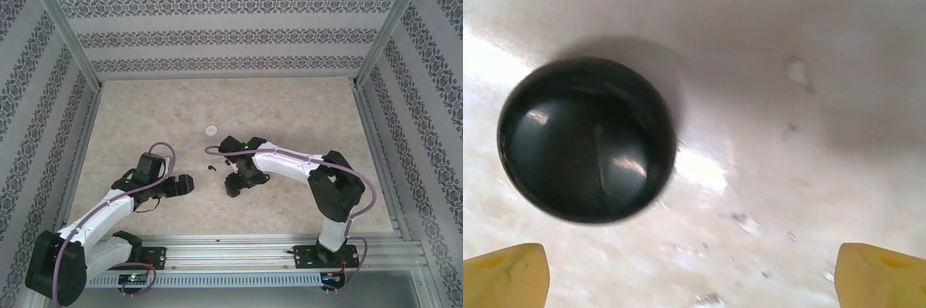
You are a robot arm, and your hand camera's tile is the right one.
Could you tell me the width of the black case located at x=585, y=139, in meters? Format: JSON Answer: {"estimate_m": 0.048}
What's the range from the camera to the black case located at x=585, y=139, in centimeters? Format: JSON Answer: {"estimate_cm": 9.8}
